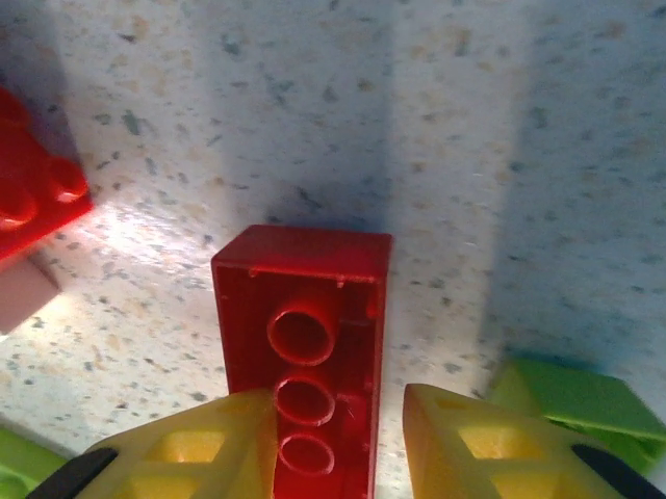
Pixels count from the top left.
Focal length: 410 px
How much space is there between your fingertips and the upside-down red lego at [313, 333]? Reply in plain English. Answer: The upside-down red lego at [313, 333] sits 22 millimeters from the gripper's fingertips.
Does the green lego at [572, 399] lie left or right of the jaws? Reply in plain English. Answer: In the photo, the green lego at [572, 399] is found to the right of the gripper.
